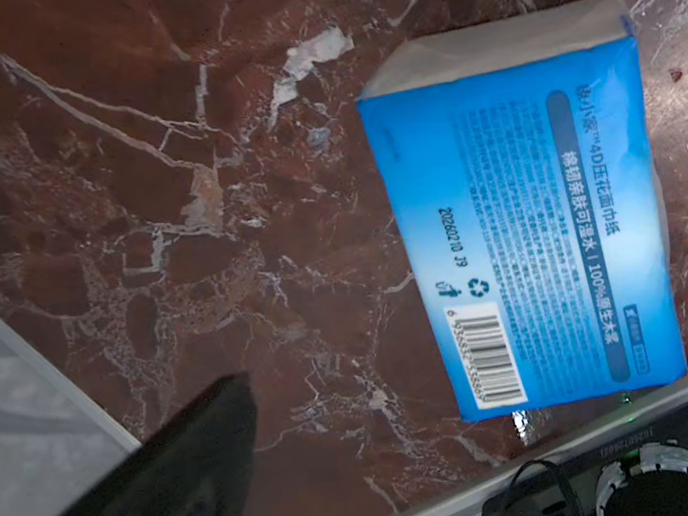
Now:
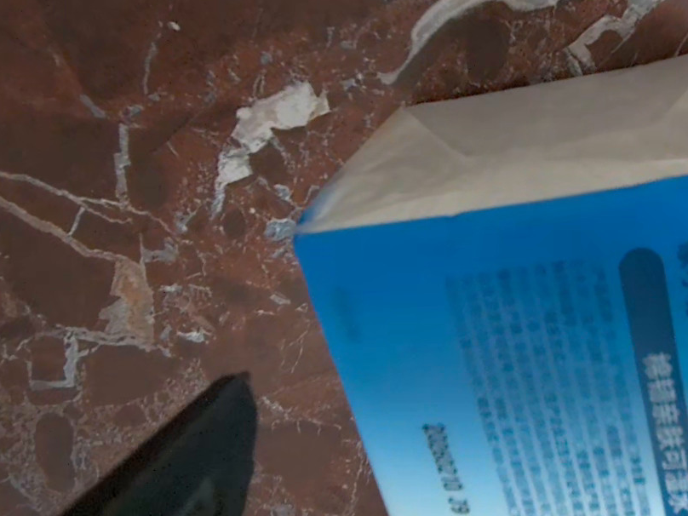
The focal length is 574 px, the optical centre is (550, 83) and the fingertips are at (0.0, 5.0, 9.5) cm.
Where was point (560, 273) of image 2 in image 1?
[513, 108]
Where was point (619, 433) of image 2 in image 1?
[551, 203]
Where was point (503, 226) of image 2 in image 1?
[481, 84]
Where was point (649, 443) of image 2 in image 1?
[568, 207]
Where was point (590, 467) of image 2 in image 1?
[536, 226]
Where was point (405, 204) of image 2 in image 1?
[424, 78]
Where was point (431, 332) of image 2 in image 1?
[443, 149]
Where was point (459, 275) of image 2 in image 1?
[457, 113]
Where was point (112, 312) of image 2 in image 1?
[191, 208]
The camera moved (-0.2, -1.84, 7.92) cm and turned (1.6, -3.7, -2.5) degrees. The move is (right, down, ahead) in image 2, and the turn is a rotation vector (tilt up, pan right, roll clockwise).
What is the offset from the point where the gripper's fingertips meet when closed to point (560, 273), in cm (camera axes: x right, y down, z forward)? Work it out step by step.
In image 1: (513, 108)
Lens distortion: small
With the camera's turn undone = (513, 108) rotated by (-1.6, 3.7, 2.5) degrees = (549, 123)
Disparity in y = 123 − 273 = -150 px
Pixels from centre = 123 − 83 = 40 px
Depth = (focal length × move down − pixels from centre × move ahead) ÷ disparity = (574 × (-1.84) − 40 × 7.92) ÷ (-150) = (-1056.16 − 316.8) ÷ (-150) = -1372.96 ÷ (-150) = 9.2 cm
Right of the camera ≈ 0.2 cm
Down from the camera ≈ 2.9 cm
Offset = (right, down, depth) − fingertips = (0.2, 2.9, 9.2) − (0.0, 5.0, 9.5) = (0.2, -2.1, -0.3) cm
Between the fingers? no
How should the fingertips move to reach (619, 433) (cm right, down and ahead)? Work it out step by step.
In image 1: (551, 203)
Lens distortion: small
With the camera's turn undone = (551, 203) rotated by (-1.6, 3.7, 2.5) degrees = (583, 221)
Disparity in y = 221 − 433 = -212 px
Pixels from centre = 221 − 83 = 138 px
Depth = (focal length × move down − pixels from centre × move ahead) ÷ disparity = (574 × (-1.84) − 138 × 7.92) ÷ (-212) = (-1056.16 − 1092.96) ÷ (-212) = -2149.12 ÷ (-212) = 10.1 cm
Right of the camera ≈ 1.2 cm
Down from the camera ≈ 5.8 cm
Offset = (right, down, depth) − fingertips = (1.2, 5.8, 10.1) − (0.0, 5.0, 9.5) = (1.2, 0.8, 0.6) cm
Between the fingers? yes
